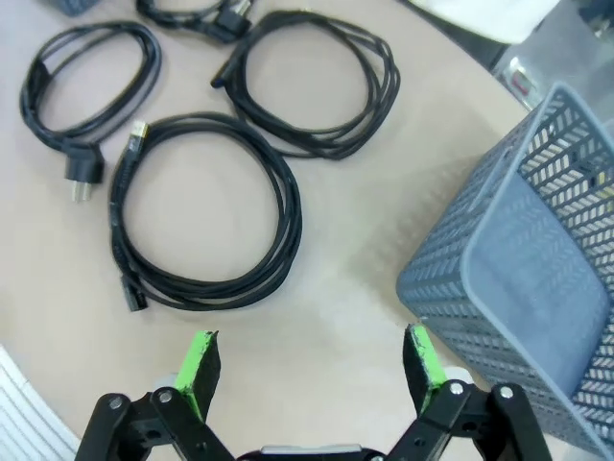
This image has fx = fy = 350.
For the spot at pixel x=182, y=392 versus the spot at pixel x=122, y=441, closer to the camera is the spot at pixel x=122, y=441.
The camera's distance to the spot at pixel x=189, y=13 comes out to 30 cm.
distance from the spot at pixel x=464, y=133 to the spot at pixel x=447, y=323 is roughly 21 cm
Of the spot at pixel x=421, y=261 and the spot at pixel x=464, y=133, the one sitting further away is the spot at pixel x=464, y=133.
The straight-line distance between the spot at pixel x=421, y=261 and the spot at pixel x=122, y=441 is 24 cm.
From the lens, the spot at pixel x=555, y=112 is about 25 cm away.
